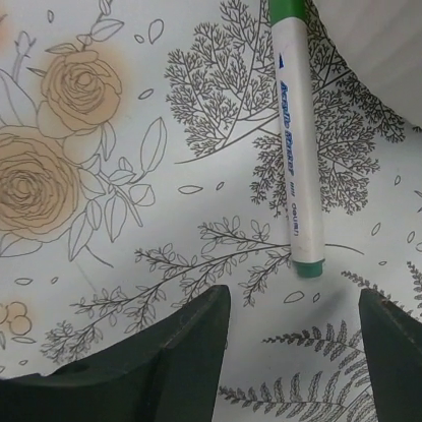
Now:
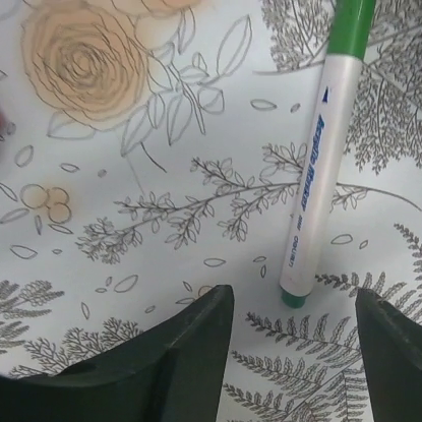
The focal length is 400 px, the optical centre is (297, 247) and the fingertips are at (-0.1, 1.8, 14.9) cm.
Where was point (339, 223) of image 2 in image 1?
[287, 282]
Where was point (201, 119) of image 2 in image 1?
[137, 213]
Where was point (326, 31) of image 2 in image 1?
[232, 114]
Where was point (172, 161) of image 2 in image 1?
[117, 256]
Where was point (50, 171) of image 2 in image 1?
[6, 288]
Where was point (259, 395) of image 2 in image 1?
out of view
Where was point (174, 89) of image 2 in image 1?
[107, 193]
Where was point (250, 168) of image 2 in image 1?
[191, 248]
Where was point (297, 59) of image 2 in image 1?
[212, 143]
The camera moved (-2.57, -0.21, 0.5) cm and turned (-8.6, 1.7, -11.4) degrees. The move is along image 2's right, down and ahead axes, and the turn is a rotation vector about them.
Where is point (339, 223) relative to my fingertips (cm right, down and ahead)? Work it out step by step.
In image 1: (287, 282)
Lens distortion: small
Without the rotation = (287, 282) rotated by (8.6, -1.7, 11.4) degrees = (274, 218)
Shift in x = 274 − 339 = -65 px
Pixels from centre = 274 − 297 = -23 px
Depth = (focal length × move right − pixels from centre × move ahead) ÷ shift = (400 × (-2.57) − (-23) × 0.5) ÷ (-65) = (-1028 − (-11.5)) ÷ (-65) = -1016.5 ÷ (-65) = 15.6 cm
Right of the camera = (x − centre x) × depth ÷ focal length = (339 − 297) × 15.6 ÷ 400 = 1.6 cm
Down from the camera = (y − centre y) × depth ÷ focal length = (223 − 247) × 15.6 ÷ 400 = -0.9 cm
From the fingertips = (right, down, depth) − fingertips = (1.6, -0.9, 15.6) − (-0.1, 1.8, 14.9) = (1.7, -2.7, 0.7) cm
Is that point where the fingertips would close? no
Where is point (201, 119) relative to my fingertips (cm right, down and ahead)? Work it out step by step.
In image 1: (137, 213)
Lens distortion: small
Without the rotation = (137, 213) rotated by (8.6, -1.7, 11.4) degrees = (134, 117)
Shift in x = 134 − 201 = -67 px
Pixels from centre = 134 − 297 = -163 px
Depth = (focal length × move right − pixels from centre × move ahead) ÷ shift = (400 × (-2.57) − (-163) × 0.5) ÷ (-67) = (-1028 − (-81.5)) ÷ (-67) = -946.5 ÷ (-67) = 14.1 cm
Right of the camera = (x − centre x) × depth ÷ focal length = (201 − 297) × 14.1 ÷ 400 = -3.4 cm
Down from the camera = (y − centre y) × depth ÷ focal length = (119 − 247) × 14.1 ÷ 400 = -4.5 cm
From the fingertips = (right, down, depth) − fingertips = (-3.4, -4.5, 14.1) − (-0.1, 1.8, 14.9) = (-3.3, -6.3, -0.8) cm
Is that point where the fingertips would close? no
